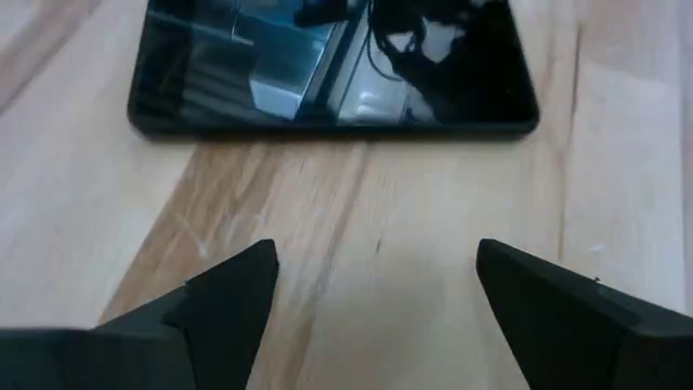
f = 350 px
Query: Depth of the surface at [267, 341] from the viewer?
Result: about 11 cm
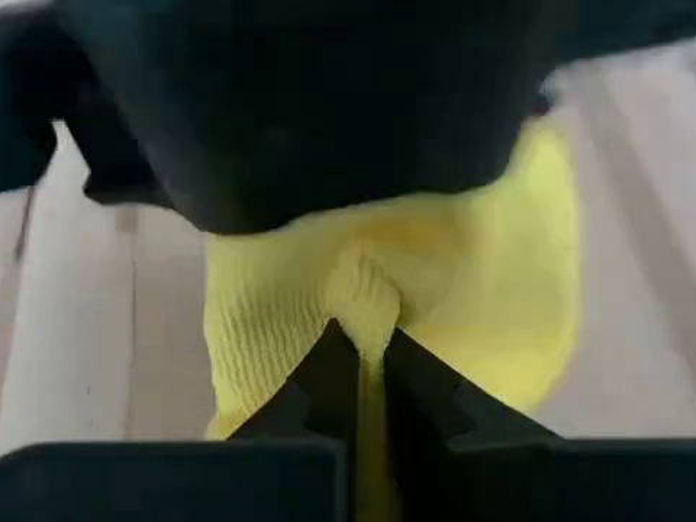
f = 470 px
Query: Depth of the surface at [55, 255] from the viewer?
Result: about 17 cm
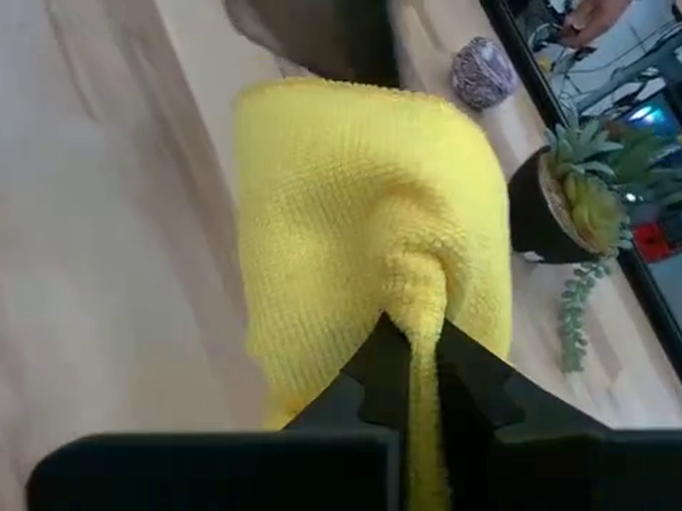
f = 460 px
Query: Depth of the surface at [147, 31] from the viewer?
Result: about 28 cm
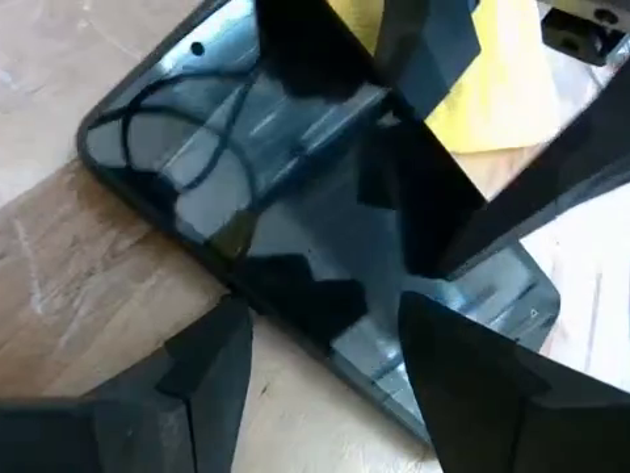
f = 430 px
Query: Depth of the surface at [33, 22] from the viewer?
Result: about 10 cm
